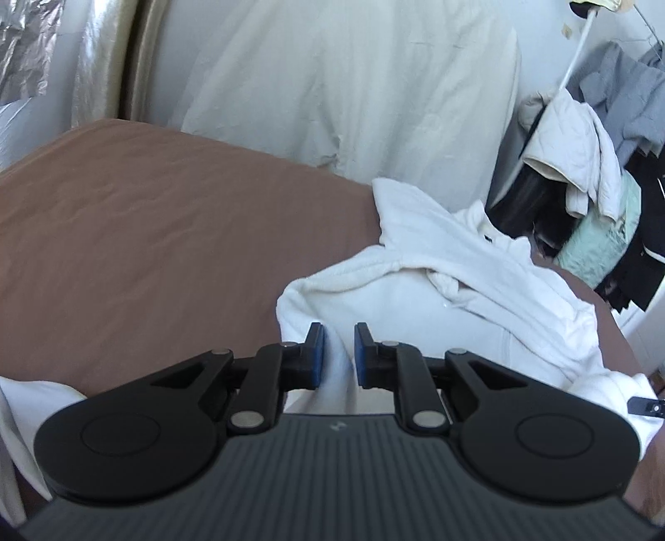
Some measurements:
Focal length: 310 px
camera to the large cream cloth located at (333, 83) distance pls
26.6 inches

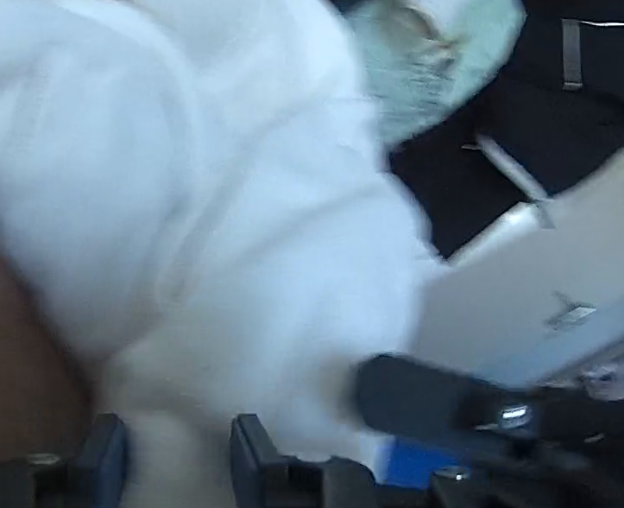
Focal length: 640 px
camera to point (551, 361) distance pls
122.4 inches

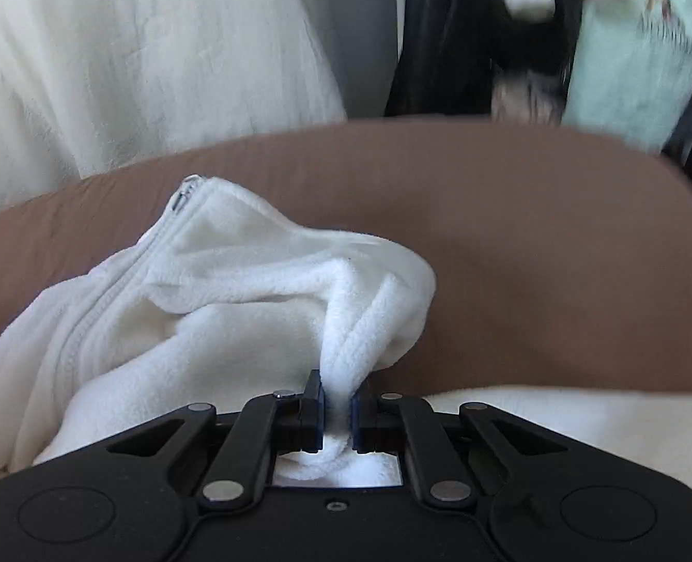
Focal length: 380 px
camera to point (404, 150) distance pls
14.2 inches

